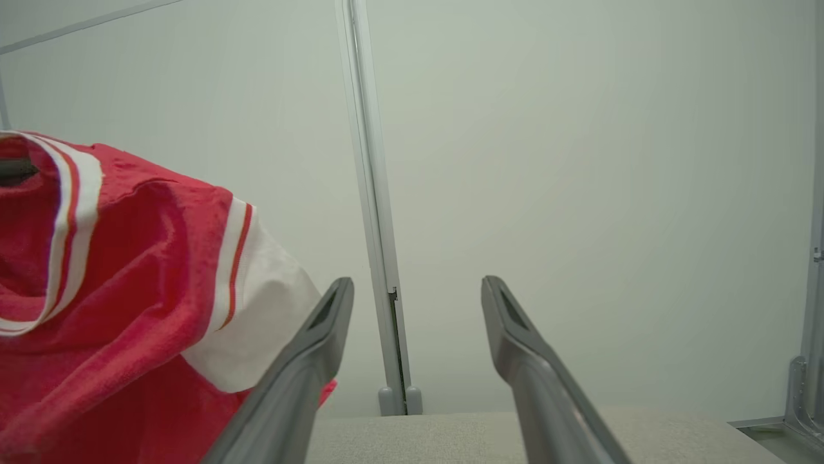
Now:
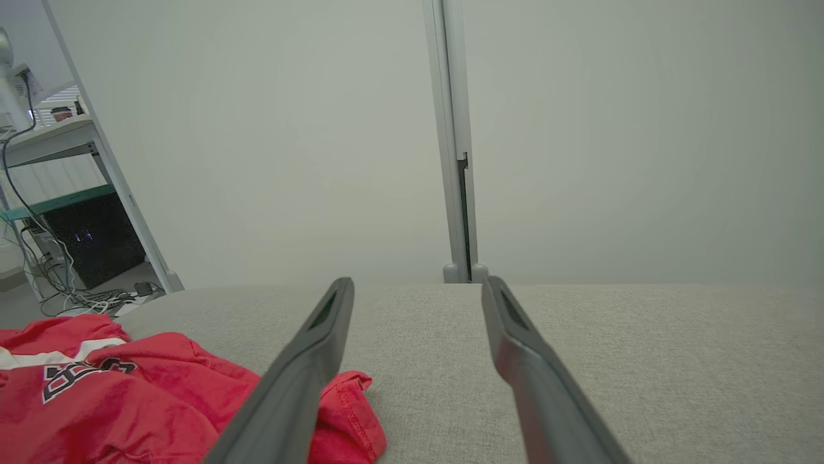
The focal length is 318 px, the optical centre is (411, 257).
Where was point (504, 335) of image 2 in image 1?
on the gripper
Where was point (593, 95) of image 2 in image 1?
[490, 247]
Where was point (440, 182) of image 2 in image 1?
[373, 311]
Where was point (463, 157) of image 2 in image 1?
[393, 291]
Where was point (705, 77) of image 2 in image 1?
[569, 235]
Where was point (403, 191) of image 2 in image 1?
hidden
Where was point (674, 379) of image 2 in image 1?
out of view
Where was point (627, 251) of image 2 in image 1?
hidden
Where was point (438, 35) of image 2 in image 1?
[370, 199]
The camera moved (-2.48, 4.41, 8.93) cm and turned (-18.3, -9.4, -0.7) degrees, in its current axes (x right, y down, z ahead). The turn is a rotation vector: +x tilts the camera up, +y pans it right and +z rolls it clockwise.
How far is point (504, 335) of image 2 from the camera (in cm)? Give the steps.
In image 1: it moves with the camera, so can't triangulate
Depth by eye: about 8.2 cm
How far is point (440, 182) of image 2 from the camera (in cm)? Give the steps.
In image 1: (373, 311)
Lens distortion: small
With the camera's turn undone = (373, 311) rotated by (18.3, 9.4, 0.7) degrees = (426, 208)
Parallax in y = 208 - 182 = 26 px
Pixels from centre = 208 - 257 = -49 px
Depth = (focal length * move down - pixels from centre * move ahead) / parallax = (318 * 4.41 - (-49) * 8.93) / 26 = (1402.38 - (-437.57)) / 26 = 1839.95 / 26 = 70.8 cm
